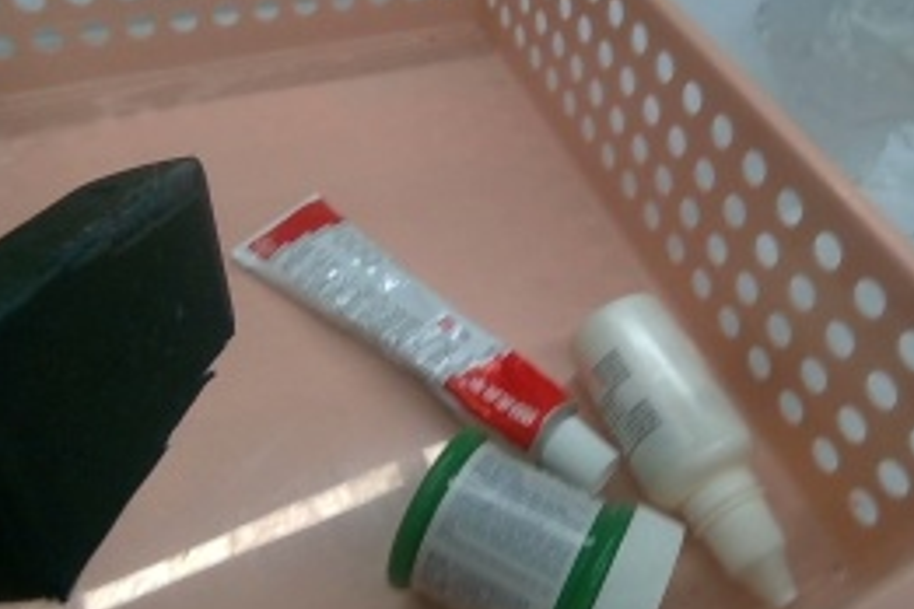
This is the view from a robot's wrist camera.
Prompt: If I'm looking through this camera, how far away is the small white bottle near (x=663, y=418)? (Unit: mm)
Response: I'd estimate 187 millimeters.

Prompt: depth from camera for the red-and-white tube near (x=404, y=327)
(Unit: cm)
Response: Close to 21.3 centimeters.

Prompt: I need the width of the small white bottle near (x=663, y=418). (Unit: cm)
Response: 3.0 centimeters, roughly.

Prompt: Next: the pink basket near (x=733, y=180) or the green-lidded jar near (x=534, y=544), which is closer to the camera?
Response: The green-lidded jar sits closer.

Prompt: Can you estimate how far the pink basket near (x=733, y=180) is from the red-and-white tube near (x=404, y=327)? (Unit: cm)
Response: Roughly 9.9 centimeters in a straight line.

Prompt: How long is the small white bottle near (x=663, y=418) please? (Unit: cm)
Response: Maybe 8.4 centimeters.

